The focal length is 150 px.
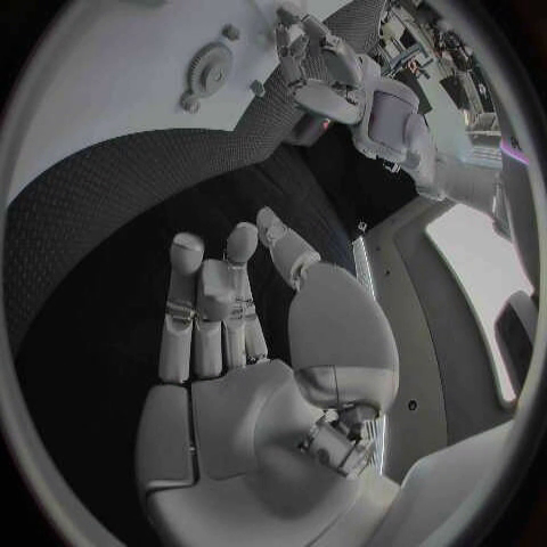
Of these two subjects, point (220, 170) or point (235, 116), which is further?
point (220, 170)

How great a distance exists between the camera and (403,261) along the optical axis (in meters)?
1.818

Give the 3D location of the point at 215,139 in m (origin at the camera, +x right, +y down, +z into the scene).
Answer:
(-0.111, -0.223, 0.264)

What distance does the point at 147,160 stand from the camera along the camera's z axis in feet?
0.502

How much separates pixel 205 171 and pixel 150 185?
17.0 centimetres

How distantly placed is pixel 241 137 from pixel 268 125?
0.416 feet

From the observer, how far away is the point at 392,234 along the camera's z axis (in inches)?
85.01

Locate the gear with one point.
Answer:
[211, 74]

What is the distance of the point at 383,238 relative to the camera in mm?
2317

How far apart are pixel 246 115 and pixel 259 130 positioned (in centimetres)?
12.4

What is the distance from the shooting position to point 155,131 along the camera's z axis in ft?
0.428

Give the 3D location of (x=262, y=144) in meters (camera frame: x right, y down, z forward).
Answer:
(-0.024, -0.384, 0.497)

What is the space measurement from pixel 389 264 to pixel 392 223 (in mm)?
706

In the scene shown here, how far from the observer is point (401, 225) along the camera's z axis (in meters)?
2.033

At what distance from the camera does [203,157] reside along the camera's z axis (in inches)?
11.09

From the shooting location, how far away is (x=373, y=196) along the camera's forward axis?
2.395m
